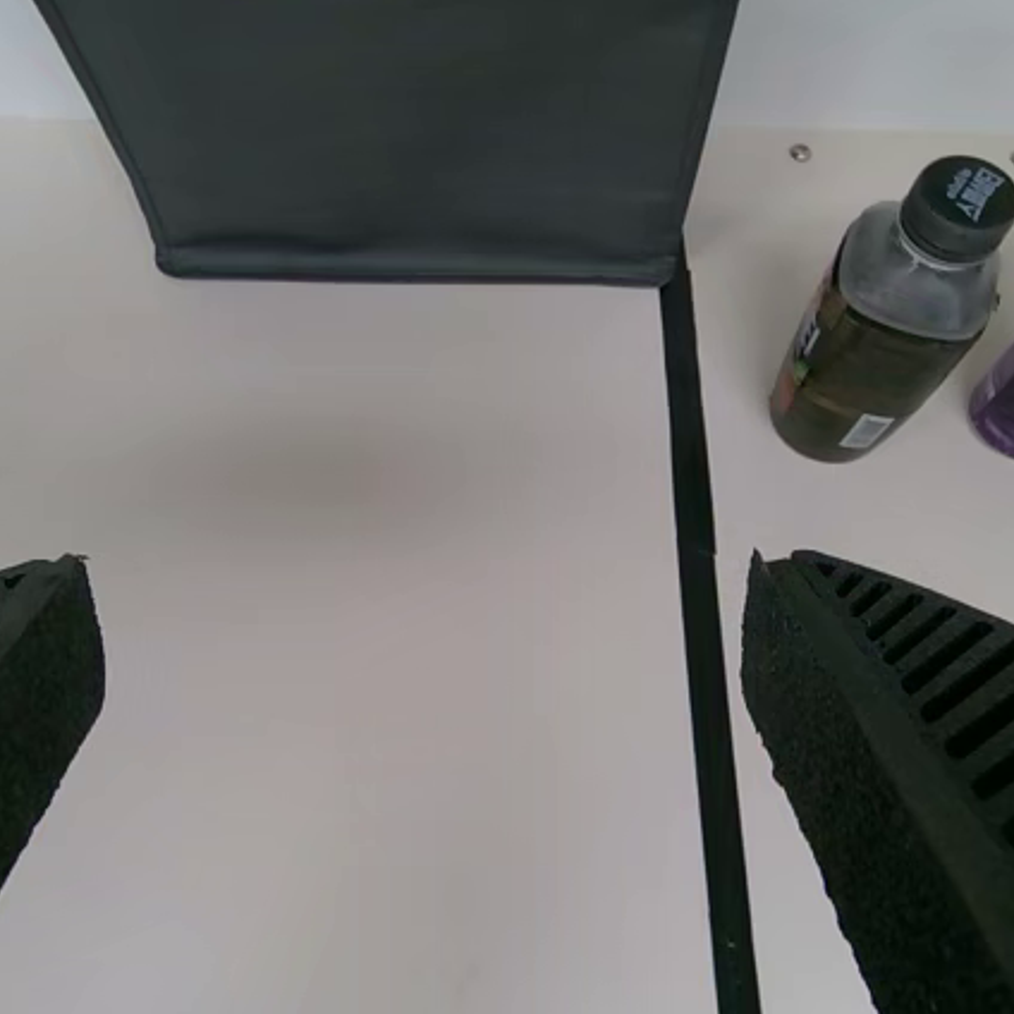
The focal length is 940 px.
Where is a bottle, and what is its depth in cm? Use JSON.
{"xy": [905, 300], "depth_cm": 38.2}
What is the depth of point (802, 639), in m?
0.10
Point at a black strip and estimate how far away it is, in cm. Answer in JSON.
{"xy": [740, 1012], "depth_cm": 38.5}
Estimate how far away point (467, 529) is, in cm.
47.7
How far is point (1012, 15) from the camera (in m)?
0.53
